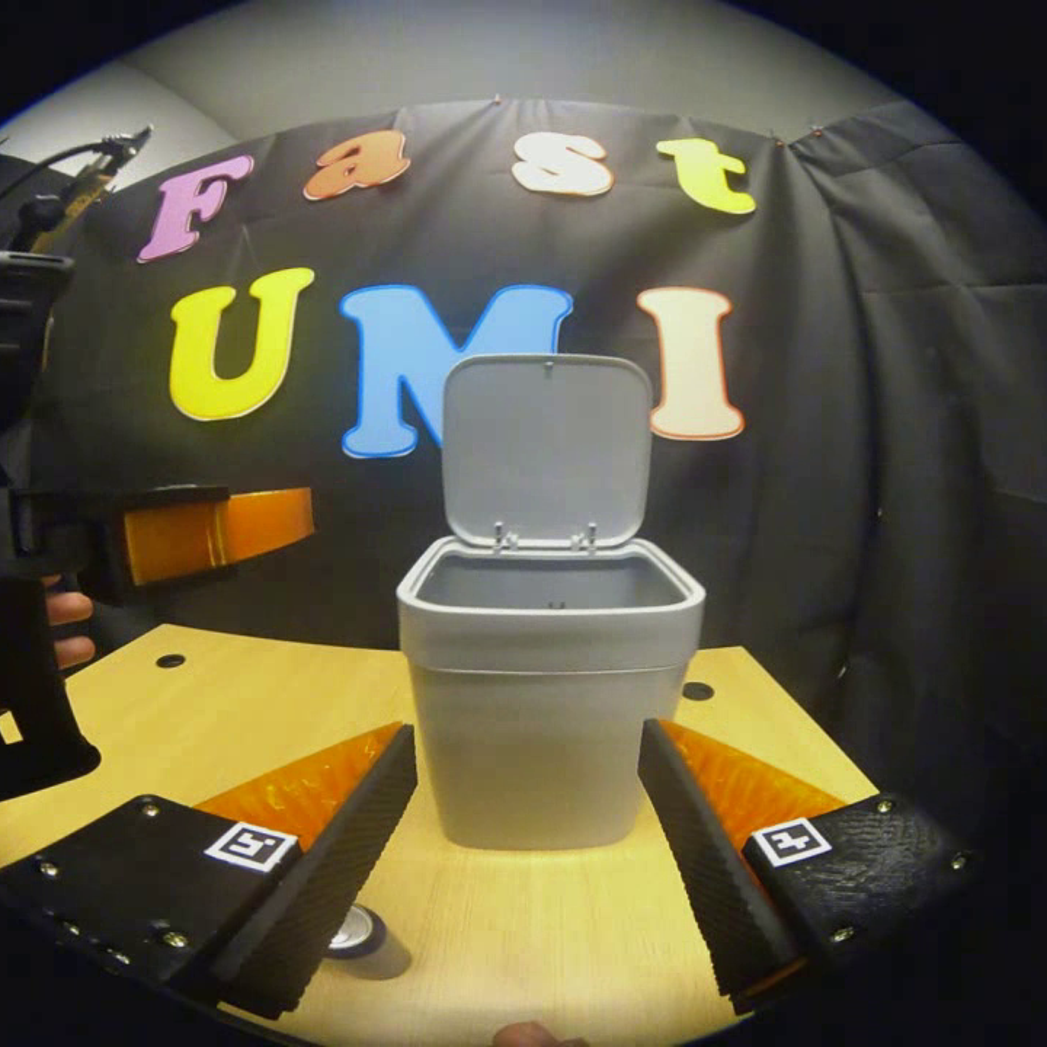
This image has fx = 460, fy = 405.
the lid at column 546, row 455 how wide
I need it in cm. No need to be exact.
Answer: roughly 19 centimeters
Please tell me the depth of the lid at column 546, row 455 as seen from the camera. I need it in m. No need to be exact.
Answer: roughly 0.43 meters
